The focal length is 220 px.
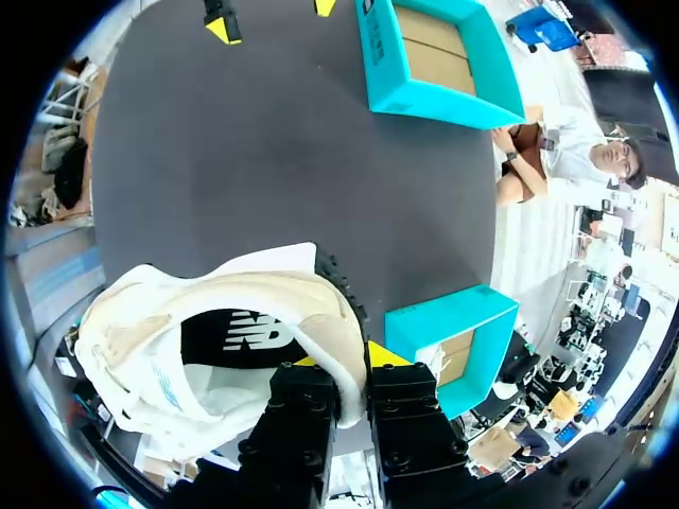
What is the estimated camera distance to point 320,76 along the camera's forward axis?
301mm

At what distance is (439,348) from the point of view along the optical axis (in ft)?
1.53

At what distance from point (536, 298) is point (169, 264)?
319.7 cm

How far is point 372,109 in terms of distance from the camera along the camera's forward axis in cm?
33.8

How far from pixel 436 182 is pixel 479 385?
62.5cm

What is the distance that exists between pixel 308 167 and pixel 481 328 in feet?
1.97

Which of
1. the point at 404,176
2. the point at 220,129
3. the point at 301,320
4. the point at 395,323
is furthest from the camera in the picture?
the point at 395,323

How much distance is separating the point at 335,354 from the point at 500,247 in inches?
76.78

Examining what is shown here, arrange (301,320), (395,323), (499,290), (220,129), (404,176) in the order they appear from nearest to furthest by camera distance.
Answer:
1. (301,320)
2. (220,129)
3. (404,176)
4. (395,323)
5. (499,290)

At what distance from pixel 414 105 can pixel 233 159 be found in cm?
32.1

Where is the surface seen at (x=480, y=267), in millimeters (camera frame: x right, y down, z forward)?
(329, 18, 521)

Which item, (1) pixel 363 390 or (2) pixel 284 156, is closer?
(1) pixel 363 390

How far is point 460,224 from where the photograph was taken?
1.526ft

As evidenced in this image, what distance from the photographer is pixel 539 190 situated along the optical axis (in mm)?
756

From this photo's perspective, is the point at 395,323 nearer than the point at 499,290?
Yes

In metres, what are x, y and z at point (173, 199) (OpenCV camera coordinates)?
(-0.323, -0.109, 0.291)

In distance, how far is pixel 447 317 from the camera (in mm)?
420

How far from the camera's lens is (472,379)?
23.31 inches

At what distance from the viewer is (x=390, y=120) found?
0.36 metres

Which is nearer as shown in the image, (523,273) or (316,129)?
(316,129)

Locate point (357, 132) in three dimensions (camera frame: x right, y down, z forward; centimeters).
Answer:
(0.5, -23.0, 35.2)

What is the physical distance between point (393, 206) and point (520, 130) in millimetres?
970

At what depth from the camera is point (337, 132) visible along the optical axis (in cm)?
34.4
